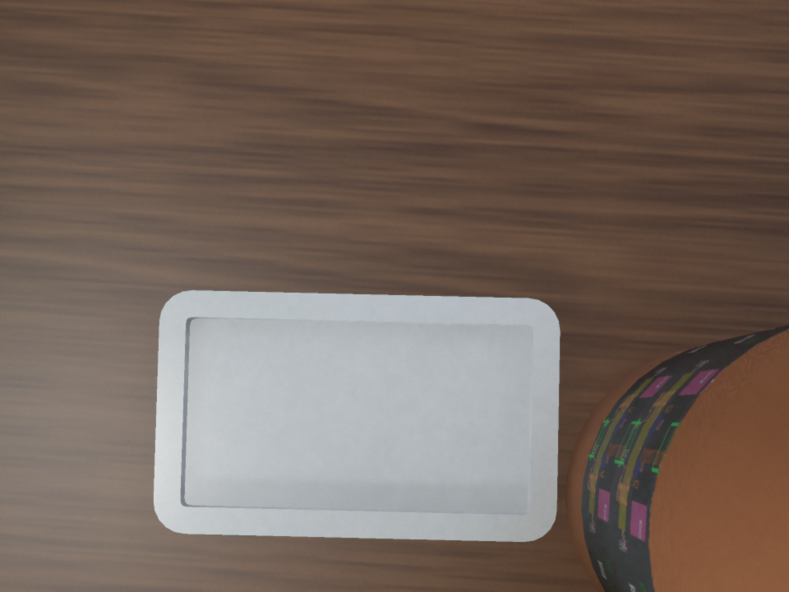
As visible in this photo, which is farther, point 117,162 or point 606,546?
point 117,162

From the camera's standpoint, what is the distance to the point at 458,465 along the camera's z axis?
445mm

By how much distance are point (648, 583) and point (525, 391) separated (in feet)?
0.477

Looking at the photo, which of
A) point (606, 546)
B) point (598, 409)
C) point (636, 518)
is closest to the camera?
point (636, 518)

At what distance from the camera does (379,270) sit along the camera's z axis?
0.451m

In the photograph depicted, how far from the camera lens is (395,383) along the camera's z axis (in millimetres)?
446

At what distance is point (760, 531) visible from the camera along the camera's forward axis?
9.63 inches

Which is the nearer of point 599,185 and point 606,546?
point 606,546

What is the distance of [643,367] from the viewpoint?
43.6cm

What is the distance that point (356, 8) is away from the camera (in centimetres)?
45.5

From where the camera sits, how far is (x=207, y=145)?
0.453 meters

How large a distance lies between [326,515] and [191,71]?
0.117 m

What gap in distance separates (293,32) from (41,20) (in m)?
0.064

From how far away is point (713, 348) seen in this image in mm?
357

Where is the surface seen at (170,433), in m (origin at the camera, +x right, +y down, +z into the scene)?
(-0.054, 0.034, 0.437)

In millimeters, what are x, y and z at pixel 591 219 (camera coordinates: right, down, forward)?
(50, -19, 452)

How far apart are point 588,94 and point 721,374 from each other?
17.0 centimetres
